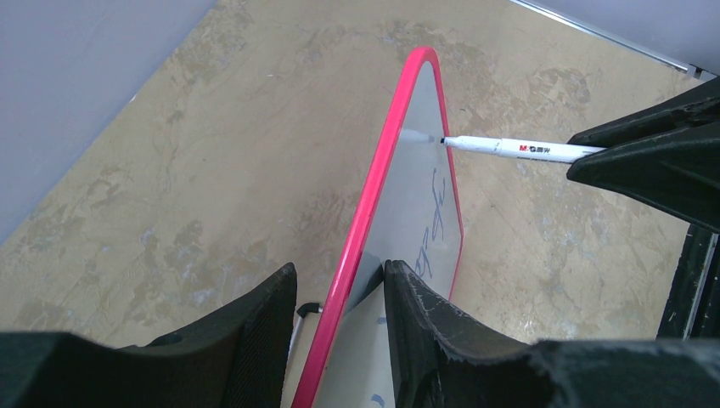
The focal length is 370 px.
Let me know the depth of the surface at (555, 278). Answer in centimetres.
41.4
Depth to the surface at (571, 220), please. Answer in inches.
17.1
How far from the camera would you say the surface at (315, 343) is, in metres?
0.110
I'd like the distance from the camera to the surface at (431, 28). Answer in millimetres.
521
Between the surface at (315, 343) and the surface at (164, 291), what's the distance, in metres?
0.368
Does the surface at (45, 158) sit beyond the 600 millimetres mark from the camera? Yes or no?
No
